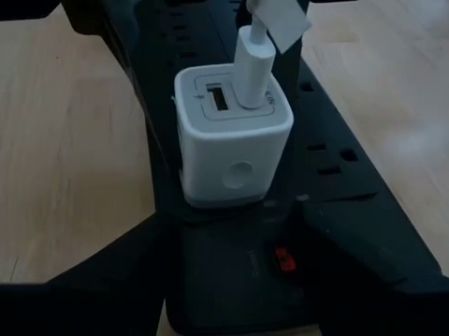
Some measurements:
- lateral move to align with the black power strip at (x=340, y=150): 48 millimeters to the right
